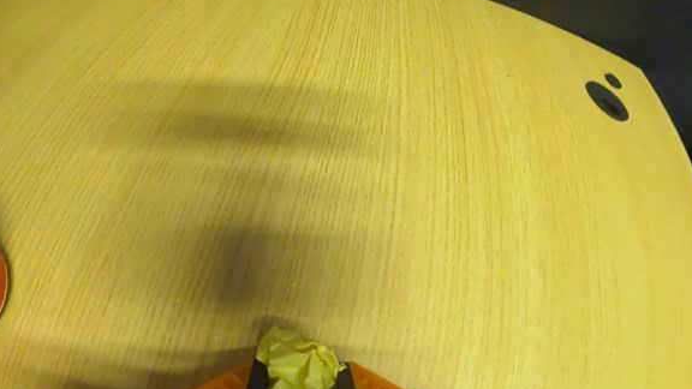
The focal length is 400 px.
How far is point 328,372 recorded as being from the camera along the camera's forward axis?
0.126m

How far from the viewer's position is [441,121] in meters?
0.239

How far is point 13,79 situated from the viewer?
20.1 cm

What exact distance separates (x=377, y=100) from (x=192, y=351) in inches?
7.61

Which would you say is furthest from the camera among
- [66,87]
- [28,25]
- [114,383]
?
[28,25]

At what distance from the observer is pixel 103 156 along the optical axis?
0.590ft

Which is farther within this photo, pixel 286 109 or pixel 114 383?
pixel 286 109

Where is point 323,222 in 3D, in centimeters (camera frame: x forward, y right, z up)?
(18.4, -1.1, -1.5)

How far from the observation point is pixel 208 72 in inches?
8.99

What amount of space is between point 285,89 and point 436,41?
0.157 m

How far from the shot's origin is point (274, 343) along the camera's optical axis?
0.133 metres

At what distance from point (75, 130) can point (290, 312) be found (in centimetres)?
17.3

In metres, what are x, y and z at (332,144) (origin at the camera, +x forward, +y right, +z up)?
(0.211, -0.007, 0.031)

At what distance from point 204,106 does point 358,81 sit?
10.2cm

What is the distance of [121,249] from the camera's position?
0.155m

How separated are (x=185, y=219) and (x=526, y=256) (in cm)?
18.2

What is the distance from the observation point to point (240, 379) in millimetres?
116

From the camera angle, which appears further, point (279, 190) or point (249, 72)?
point (249, 72)

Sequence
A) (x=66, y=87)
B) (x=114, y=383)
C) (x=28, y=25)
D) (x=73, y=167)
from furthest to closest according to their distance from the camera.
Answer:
(x=28, y=25) > (x=66, y=87) > (x=73, y=167) > (x=114, y=383)

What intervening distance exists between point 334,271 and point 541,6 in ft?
1.601

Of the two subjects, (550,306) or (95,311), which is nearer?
(95,311)

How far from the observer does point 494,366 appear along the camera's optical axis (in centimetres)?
16.3

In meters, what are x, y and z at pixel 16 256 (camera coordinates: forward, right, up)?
(0.139, -0.164, -0.034)
